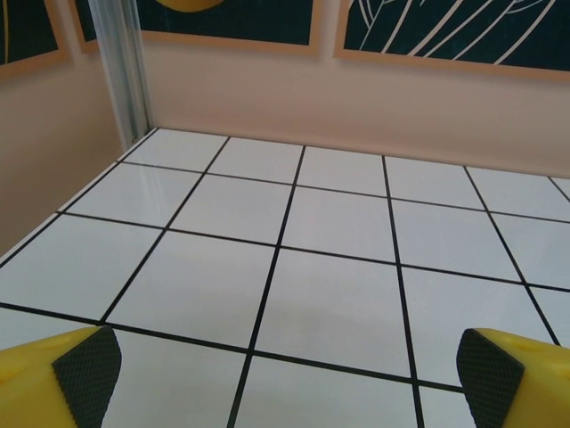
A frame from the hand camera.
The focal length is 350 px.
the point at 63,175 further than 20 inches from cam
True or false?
False.
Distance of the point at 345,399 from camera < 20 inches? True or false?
True.
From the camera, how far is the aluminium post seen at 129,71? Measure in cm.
Approximately 44.6 centimeters.
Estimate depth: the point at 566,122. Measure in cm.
Approximately 42.1 centimeters.
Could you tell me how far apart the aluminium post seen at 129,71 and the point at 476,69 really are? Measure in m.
Approximately 0.422 meters.
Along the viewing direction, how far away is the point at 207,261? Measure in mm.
Approximately 279 millimeters.
